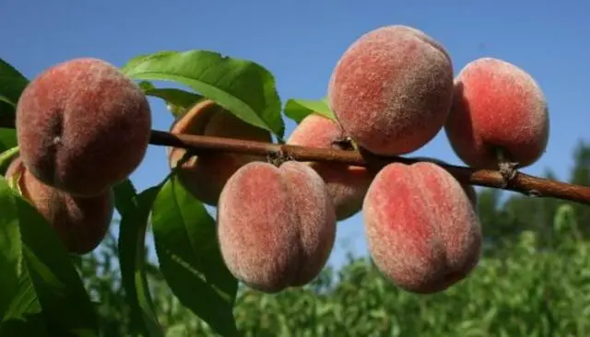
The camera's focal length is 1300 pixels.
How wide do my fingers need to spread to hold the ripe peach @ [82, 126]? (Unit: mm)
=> around 63 mm
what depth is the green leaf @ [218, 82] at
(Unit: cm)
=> around 70.0 cm
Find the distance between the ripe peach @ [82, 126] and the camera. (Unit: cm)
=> around 59.0 cm
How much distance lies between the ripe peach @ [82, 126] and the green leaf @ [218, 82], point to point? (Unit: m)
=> around 0.126 m
